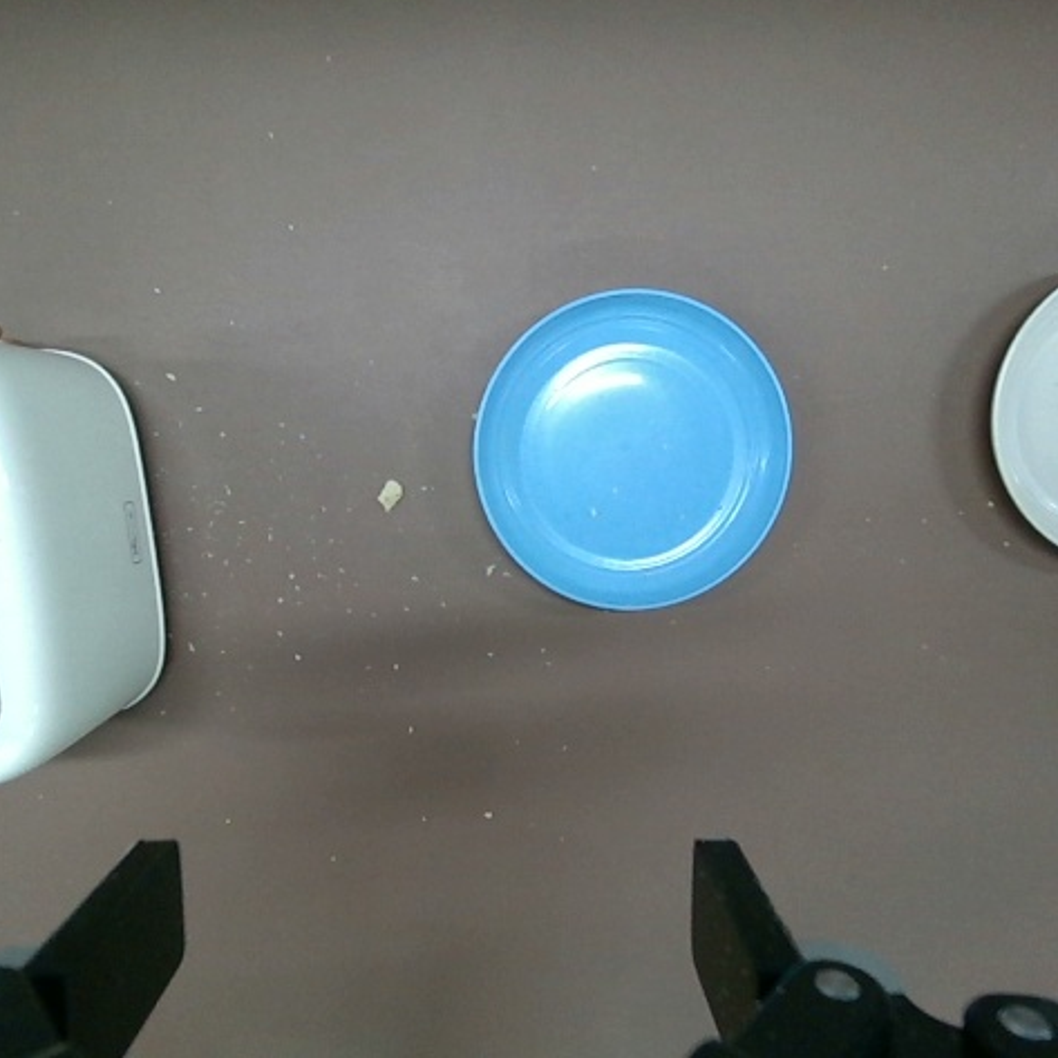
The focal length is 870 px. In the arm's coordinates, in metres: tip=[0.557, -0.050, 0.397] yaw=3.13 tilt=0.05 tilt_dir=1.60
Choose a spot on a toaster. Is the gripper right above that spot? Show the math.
Toaster: pixel (7, 430)
Where the gripper would land: (478, 542)
Offset right in the image ≈ -0.219 m
Offset up in the image ≈ 0.079 m
Image right, in the arm's axes = (cos(yaw), sin(yaw)) = (cos(3.13), sin(3.13)) = (-1.000, 0.012)
Image up, in the arm's axes = (-sin(yaw), cos(yaw)) = (-0.012, -1.000)
Move = offset right * image right + offset up * image up = -0.219 * (-1.000, 0.012) + 0.079 * (-0.012, -1.000) = (0.218, -0.082) m
Goal = tip + move = (0.557, -0.050) + (0.218, -0.082) = (0.775, -0.132) m
Length of the move = sqrt(0.218^2 + (-0.082)^2) = 0.233 m
Lined up (within 0.02 m)? 0.233 >= 0.02, so no
